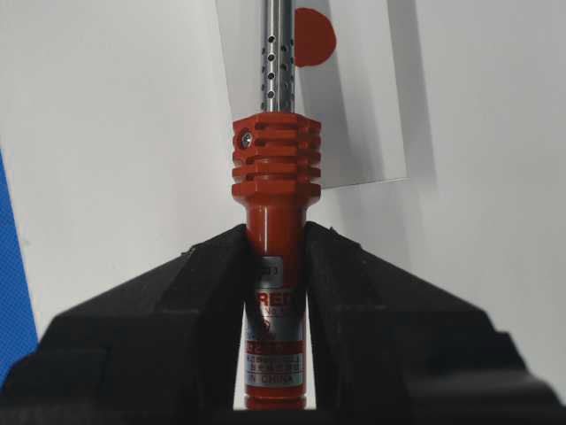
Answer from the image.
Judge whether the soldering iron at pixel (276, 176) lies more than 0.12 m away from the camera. Yep.
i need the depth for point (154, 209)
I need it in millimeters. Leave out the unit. 207
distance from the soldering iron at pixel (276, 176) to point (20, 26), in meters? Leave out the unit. 0.120
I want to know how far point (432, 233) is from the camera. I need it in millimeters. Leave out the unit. 208
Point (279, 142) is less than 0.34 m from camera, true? Yep.
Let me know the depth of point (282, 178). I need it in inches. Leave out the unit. 5.9
